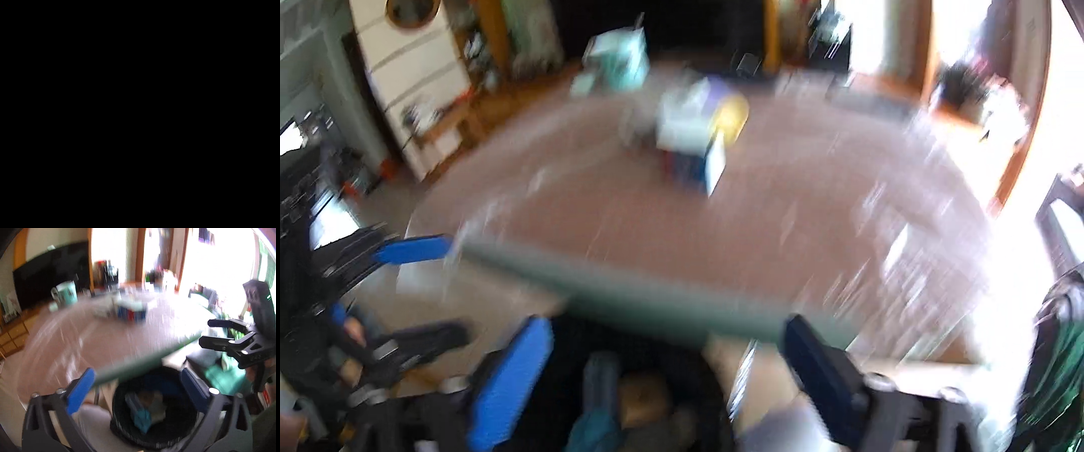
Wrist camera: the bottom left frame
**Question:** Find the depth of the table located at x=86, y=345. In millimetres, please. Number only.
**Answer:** 218

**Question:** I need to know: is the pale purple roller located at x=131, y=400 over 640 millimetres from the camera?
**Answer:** No.

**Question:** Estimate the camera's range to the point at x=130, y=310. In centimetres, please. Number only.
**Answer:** 26.4

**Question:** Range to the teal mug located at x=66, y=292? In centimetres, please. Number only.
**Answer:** 31.8

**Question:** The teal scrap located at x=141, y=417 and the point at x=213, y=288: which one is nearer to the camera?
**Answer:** teal scrap located at x=141, y=417

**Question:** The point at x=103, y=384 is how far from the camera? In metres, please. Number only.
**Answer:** 0.156

